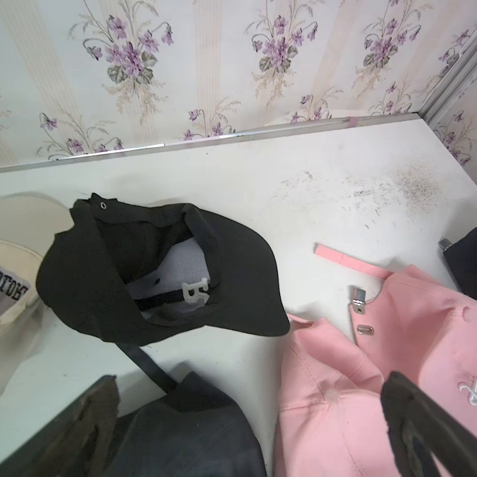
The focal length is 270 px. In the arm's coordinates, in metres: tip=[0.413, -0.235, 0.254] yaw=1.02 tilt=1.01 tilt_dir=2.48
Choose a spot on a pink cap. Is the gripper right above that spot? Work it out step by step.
Pink cap: at (432, 330)
Going straight down, the gripper lands at: (219, 397)
Offset right in the picture ≈ 0.242 m
Offset up in the picture ≈ 0.062 m
Picture right, in the arm's axes = (cos(yaw), sin(yaw)) = (cos(1.02), sin(1.02)) = (0.523, 0.852)
Picture up, in the arm's axes = (-sin(yaw), cos(yaw)) = (-0.852, 0.523)
Move = offset right · picture right + offset up · picture up = 0.242 · (0.523, 0.852) + 0.062 · (-0.852, 0.523) = (0.074, 0.239) m
Target = tip + move = (0.413, -0.235) + (0.074, 0.239) = (0.487, 0.004) m
Distance to move = √(0.074² + 0.239²) = 0.250 m
Lined up (within 0.02 m)? 0.250 ≥ 0.02, so no
